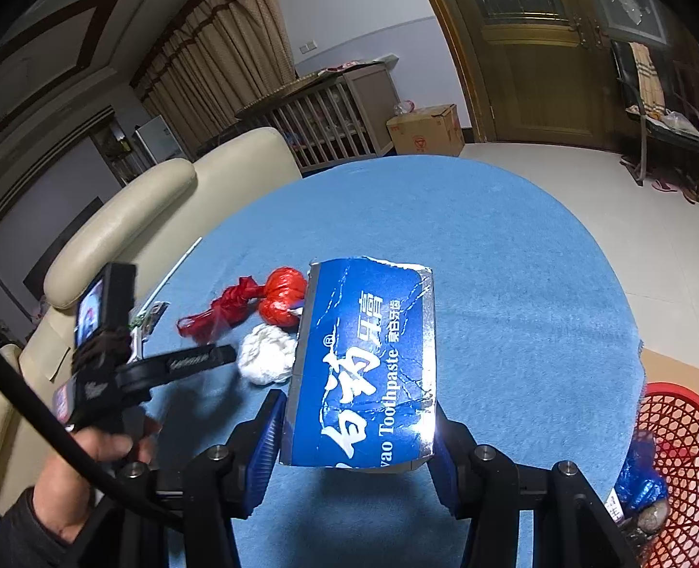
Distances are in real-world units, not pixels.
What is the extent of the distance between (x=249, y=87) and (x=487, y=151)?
248.9 centimetres

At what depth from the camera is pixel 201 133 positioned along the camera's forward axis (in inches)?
130.94

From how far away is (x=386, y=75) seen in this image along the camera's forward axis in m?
1.953

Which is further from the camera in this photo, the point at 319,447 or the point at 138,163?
the point at 138,163

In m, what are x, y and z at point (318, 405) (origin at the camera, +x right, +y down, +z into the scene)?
(-0.011, 0.042, 0.097)

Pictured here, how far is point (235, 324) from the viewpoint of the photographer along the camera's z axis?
14.37 inches

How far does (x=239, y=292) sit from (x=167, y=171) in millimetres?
549

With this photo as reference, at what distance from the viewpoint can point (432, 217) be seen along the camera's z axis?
0.378 m

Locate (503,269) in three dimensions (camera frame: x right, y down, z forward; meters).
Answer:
(0.152, -0.017, 0.266)

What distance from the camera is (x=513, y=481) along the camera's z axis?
5.7 centimetres

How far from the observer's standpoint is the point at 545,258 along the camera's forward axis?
0.255m

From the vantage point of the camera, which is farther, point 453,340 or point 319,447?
point 453,340

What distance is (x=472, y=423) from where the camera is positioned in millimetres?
174

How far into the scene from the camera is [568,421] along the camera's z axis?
143 mm

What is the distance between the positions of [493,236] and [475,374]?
6.93 inches

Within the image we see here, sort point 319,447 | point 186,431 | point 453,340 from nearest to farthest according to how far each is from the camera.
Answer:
1. point 319,447
2. point 453,340
3. point 186,431

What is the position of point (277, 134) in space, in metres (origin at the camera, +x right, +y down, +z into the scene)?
(-0.248, -0.530, 0.926)

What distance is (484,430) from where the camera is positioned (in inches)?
6.57

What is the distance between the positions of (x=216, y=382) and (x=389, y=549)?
0.250 meters

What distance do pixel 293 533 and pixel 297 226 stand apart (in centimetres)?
45.4

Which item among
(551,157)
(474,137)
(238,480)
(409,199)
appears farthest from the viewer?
(474,137)

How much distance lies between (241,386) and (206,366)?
0.095 m

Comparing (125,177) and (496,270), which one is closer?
(496,270)
